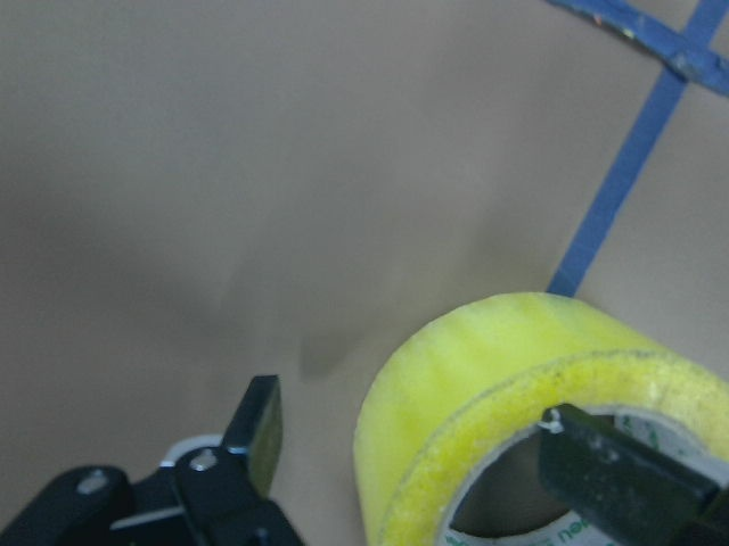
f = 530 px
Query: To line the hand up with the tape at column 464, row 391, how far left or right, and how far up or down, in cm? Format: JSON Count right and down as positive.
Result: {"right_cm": 1.1, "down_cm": -1.4}
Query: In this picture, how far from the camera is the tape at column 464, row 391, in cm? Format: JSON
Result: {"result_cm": 13.2}
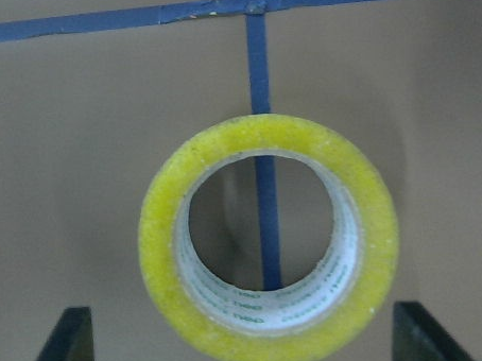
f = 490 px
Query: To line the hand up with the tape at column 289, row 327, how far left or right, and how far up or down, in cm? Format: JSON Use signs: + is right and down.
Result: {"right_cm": 2.6, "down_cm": 3.1}
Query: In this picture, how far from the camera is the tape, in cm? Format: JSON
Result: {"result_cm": 21.7}
